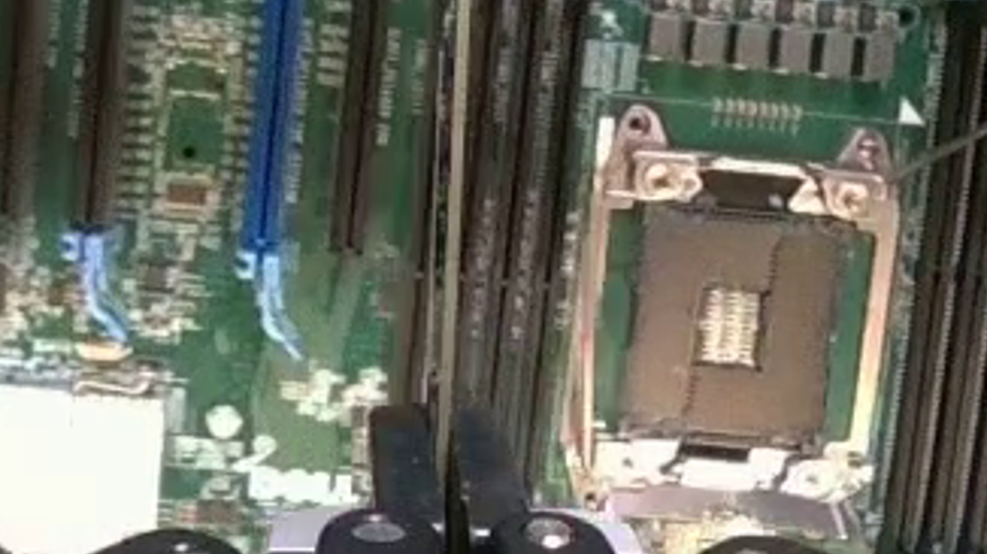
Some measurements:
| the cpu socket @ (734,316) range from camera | 28.9 cm. |
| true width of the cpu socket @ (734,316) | 7.6 cm. |
